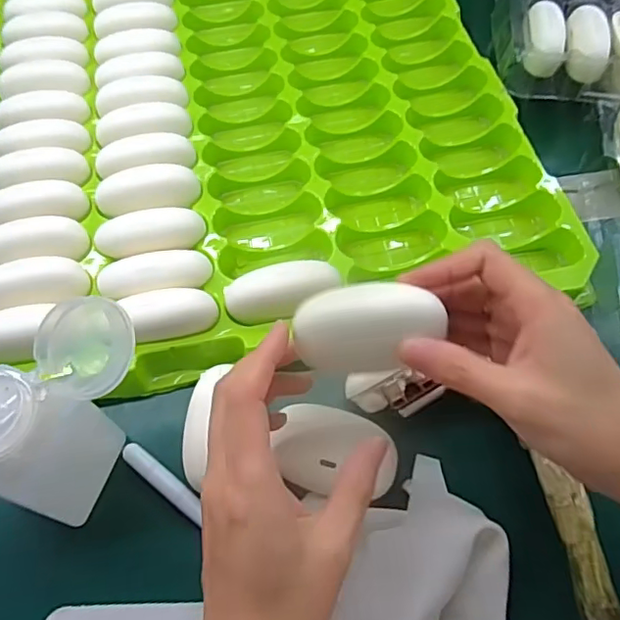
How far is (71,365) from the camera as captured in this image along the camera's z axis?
0.780 ft

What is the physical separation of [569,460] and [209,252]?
0.221 m

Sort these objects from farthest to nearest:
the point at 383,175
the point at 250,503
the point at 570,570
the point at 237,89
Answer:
the point at 237,89 → the point at 383,175 → the point at 570,570 → the point at 250,503

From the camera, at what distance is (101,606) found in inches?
11.41

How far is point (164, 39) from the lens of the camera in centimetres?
41.6

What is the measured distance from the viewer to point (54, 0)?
428mm

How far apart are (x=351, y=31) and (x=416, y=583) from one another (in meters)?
0.399

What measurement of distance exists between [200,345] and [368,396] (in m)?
0.101

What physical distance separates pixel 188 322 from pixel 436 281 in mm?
141

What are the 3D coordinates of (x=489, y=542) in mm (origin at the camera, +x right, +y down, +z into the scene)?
(83, 108, 280)

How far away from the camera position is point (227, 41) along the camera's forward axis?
0.470 metres

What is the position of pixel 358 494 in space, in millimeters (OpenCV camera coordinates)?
(19, 75, 240)

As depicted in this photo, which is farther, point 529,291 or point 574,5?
point 574,5

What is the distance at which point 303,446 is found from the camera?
0.295 m

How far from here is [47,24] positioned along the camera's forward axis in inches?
16.69

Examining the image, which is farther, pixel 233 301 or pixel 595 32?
pixel 595 32

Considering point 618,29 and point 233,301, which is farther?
point 618,29

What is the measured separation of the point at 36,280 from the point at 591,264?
0.337m

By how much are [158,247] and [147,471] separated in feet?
0.438

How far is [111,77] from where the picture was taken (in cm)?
40.2

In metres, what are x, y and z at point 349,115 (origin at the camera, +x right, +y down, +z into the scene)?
(0.030, -0.153, 0.420)

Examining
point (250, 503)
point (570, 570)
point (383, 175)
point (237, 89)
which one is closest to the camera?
point (250, 503)

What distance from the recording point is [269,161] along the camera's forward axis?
411mm
